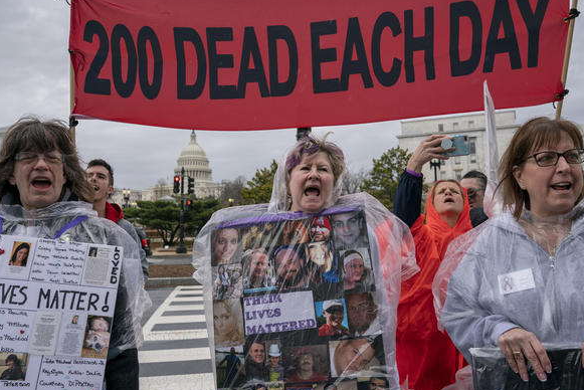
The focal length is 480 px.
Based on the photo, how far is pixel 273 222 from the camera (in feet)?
6.61

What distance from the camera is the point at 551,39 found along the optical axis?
3.06 meters

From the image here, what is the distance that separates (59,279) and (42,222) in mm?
317

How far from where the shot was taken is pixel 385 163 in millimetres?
27831

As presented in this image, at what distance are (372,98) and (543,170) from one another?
1719 millimetres

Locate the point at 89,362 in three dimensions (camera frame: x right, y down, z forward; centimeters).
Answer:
(-73, 61, 176)

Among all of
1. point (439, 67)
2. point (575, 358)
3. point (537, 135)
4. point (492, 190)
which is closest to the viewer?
point (575, 358)

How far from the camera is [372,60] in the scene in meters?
3.40

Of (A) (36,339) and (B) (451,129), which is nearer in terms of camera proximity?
(A) (36,339)

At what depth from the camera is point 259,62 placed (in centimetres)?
350

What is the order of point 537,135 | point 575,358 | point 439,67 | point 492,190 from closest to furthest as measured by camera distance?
1. point 575,358
2. point 537,135
3. point 492,190
4. point 439,67

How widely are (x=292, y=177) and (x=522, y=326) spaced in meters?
1.09

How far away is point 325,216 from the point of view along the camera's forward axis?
2.02 metres

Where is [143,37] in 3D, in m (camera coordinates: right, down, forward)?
(-1.10, -1.16, 3.52)

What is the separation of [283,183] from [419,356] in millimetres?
1230

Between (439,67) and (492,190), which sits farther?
(439,67)

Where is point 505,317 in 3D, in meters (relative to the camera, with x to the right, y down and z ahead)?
(0.76, 0.43, 1.74)

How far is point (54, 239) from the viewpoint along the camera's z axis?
190 centimetres

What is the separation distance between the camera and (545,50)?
10.0 ft

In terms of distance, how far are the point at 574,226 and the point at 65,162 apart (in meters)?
2.07

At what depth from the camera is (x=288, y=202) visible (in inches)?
91.0

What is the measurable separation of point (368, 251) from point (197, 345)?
16.8ft

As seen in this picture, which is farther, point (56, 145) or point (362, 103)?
point (362, 103)
